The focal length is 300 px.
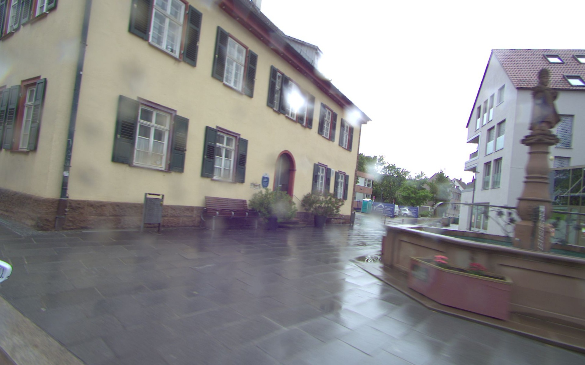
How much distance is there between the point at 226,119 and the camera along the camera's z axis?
33.3 ft

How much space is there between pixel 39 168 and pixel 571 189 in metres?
25.8

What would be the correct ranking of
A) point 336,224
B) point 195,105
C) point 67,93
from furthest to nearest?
point 336,224, point 195,105, point 67,93

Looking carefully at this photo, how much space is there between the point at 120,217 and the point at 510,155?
2498 centimetres

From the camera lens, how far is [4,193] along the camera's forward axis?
7.03 metres

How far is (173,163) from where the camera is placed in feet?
27.6

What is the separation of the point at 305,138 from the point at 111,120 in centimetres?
897

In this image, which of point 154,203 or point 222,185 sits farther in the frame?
point 222,185

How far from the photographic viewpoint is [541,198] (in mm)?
6459

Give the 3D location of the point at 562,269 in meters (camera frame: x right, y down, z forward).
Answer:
(3.83, 1.09, 4.29)

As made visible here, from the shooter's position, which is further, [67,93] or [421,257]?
[67,93]

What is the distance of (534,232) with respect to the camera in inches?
248

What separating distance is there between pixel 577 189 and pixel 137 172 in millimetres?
23897

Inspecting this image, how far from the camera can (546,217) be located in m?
6.47

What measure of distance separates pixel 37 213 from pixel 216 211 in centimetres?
411

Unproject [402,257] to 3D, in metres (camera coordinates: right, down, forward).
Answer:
(2.38, 1.41, 6.56)

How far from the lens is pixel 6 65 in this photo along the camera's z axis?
8.08 metres

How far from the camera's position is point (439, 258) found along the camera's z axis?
4.94m

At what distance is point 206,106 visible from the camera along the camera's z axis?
938 centimetres

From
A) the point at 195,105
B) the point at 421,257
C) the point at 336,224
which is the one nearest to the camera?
the point at 421,257

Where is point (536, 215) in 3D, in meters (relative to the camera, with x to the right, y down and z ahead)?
(4.91, 0.48, 6.09)

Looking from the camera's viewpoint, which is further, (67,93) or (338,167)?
(338,167)

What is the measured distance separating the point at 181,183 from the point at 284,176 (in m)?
6.92
